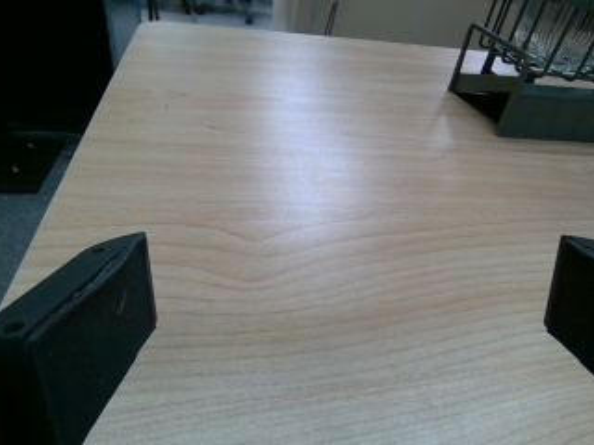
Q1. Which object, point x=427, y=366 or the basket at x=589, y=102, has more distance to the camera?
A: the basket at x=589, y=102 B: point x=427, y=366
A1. A

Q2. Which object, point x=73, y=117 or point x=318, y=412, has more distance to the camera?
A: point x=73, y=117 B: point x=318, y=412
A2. A

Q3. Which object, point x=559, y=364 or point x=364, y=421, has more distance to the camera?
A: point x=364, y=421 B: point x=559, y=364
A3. B

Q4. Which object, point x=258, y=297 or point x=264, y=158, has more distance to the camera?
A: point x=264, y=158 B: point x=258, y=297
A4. A

